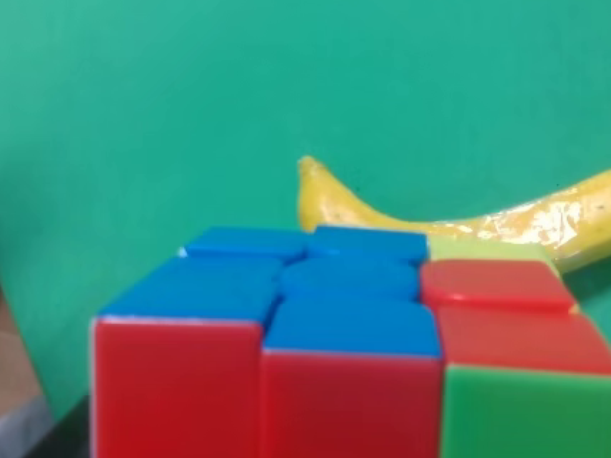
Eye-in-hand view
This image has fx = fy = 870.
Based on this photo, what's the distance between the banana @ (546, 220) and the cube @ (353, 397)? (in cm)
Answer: 24.8
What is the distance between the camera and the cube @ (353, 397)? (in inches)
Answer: 3.6
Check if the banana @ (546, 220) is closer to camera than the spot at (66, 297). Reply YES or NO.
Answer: YES
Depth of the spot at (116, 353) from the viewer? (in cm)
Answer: 9.4
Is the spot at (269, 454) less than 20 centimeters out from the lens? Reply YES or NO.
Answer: YES
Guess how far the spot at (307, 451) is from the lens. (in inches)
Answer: 3.7
